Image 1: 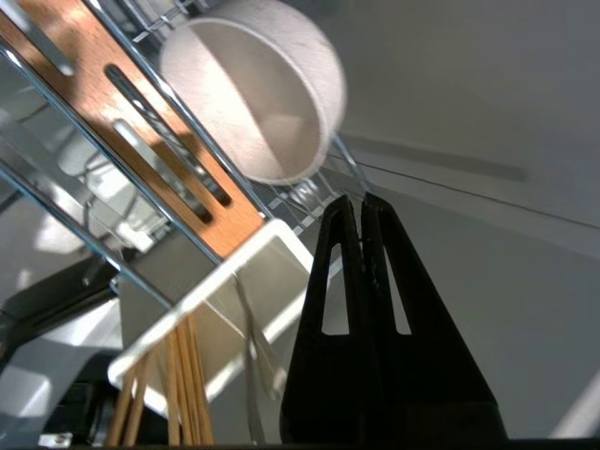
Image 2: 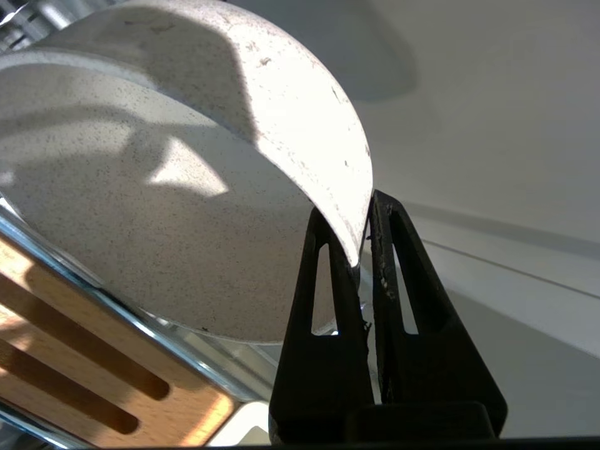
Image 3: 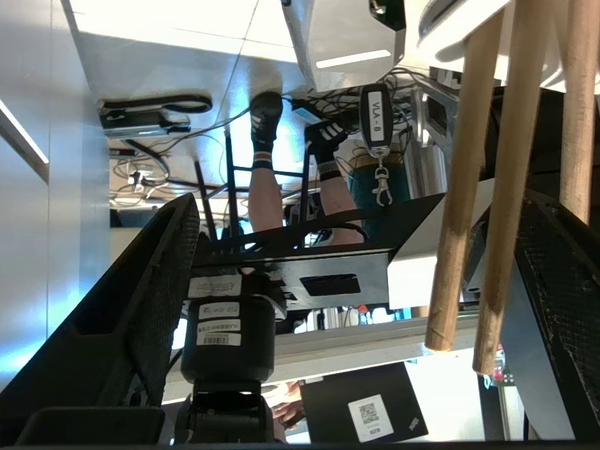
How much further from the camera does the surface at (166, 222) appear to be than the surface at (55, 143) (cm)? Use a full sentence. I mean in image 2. The difference in camera distance, the surface at (166, 222) minus the surface at (55, 143), is 3.2 cm.
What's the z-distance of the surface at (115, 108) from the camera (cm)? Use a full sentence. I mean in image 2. Judging by eye, the surface at (115, 108) is 15.9 cm from the camera.
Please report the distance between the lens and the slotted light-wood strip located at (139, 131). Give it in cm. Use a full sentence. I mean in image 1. The depth at the slotted light-wood strip located at (139, 131) is 24.9 cm.
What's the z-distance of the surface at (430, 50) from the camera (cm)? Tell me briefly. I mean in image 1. The surface at (430, 50) is at a depth of 33.7 cm.
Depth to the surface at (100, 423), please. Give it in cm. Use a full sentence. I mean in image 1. The estimated depth of the surface at (100, 423) from the camera is 73.3 cm.
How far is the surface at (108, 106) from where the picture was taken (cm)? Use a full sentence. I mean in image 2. From the lens, the surface at (108, 106) is about 15.7 cm away.
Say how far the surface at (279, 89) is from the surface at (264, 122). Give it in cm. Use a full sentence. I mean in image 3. The distance from the surface at (279, 89) to the surface at (264, 122) is 12.5 cm.
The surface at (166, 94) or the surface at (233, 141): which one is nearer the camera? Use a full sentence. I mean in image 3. In the comparison between the surface at (166, 94) and the surface at (233, 141), the closer to the camera is the surface at (166, 94).
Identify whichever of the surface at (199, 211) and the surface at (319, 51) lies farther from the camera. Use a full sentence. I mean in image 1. Of the surface at (199, 211) and the surface at (319, 51), the one sitting further away is the surface at (199, 211).
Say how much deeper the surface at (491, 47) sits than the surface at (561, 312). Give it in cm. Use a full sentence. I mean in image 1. The surface at (491, 47) is more remote from the camera than the surface at (561, 312) by 6.8 cm.
